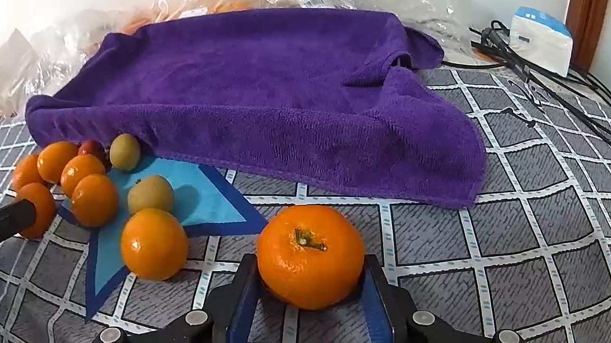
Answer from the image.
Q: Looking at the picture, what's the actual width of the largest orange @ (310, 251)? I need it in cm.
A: 3.9
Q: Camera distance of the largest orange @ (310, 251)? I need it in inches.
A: 3.8
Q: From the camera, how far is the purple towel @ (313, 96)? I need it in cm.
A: 20.6
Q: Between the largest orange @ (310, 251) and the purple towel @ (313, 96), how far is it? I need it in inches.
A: 5.5
